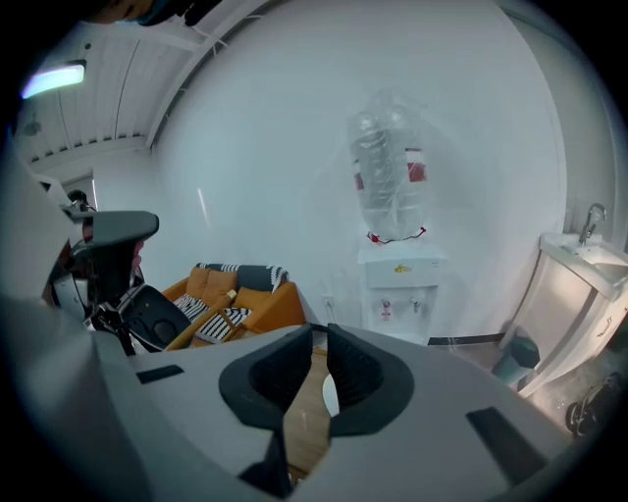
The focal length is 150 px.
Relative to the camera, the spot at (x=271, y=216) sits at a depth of 91.6 cm.
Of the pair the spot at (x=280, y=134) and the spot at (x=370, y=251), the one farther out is the spot at (x=280, y=134).
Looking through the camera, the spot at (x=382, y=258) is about 44.9 cm away.
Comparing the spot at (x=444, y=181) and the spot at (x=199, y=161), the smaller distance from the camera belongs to the spot at (x=444, y=181).
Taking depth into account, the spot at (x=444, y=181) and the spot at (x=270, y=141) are 91.4 cm apart.
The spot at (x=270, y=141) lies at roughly 72.3 cm from the camera.
